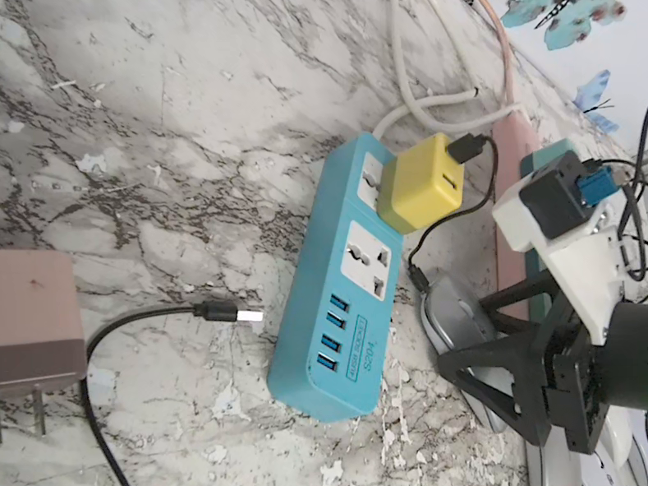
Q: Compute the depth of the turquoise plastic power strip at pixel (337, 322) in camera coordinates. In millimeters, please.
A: 285 mm.
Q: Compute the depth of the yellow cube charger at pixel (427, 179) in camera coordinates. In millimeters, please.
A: 302 mm.
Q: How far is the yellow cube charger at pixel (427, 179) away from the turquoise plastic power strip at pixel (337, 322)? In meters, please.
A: 0.088 m.
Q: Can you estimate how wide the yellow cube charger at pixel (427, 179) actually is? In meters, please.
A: 0.053 m.
